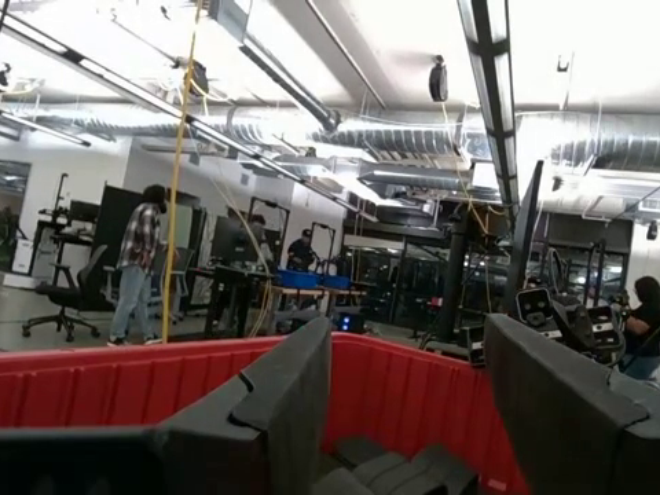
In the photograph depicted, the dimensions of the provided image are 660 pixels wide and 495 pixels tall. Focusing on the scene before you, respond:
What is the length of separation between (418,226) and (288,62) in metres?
2.993

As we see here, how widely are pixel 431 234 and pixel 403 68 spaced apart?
104.56 inches

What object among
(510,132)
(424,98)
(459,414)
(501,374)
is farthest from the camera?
(424,98)

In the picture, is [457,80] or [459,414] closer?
[459,414]

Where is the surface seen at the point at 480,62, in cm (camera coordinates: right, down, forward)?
(82.2, -100.8, 236.6)

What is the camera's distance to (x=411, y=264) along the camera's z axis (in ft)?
20.879

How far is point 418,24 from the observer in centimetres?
375.4

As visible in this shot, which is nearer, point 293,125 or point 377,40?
point 377,40

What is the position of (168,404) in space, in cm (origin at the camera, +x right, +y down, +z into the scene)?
(-14.7, 14.5, 41.7)

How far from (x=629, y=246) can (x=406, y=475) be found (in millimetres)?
6536

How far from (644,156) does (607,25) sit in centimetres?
160.2

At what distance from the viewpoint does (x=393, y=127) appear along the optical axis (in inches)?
200.04

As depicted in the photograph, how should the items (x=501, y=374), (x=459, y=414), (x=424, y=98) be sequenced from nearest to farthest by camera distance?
(x=501, y=374), (x=459, y=414), (x=424, y=98)

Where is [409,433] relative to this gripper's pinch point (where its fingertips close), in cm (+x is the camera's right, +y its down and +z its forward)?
(9.4, 24.5, 51.3)

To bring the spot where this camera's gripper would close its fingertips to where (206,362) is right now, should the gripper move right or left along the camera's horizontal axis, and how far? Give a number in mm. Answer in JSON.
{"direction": "left", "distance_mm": 143}

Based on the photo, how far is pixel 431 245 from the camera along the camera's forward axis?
6363mm

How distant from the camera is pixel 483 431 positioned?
0.575m

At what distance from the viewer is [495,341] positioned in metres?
0.096

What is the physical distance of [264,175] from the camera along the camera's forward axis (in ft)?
22.073

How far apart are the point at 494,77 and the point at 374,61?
2159mm

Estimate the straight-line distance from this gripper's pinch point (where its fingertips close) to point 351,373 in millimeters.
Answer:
594

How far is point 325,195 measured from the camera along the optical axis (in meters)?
6.691

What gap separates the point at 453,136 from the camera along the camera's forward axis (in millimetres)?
4912

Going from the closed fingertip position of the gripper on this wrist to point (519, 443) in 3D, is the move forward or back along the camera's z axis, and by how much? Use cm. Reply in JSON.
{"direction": "back", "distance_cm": 2.7}

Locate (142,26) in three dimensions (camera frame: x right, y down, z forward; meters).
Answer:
(-1.633, -1.930, 4.008)

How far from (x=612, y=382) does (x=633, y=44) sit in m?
4.442
